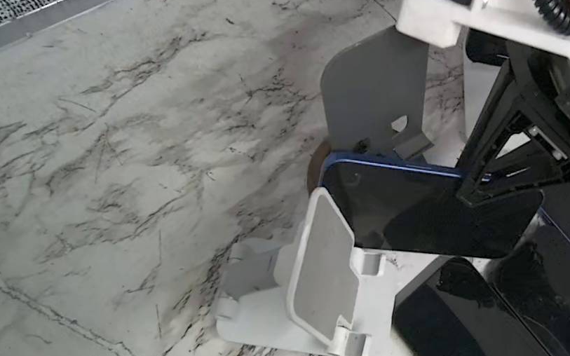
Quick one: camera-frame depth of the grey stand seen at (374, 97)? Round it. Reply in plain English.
I'd estimate 27 cm.
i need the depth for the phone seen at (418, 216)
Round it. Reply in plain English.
29 cm.
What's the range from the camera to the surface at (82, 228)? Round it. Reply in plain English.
Depth: 37 cm.
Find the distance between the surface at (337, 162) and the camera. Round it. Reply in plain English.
Roughly 28 cm from the viewpoint.
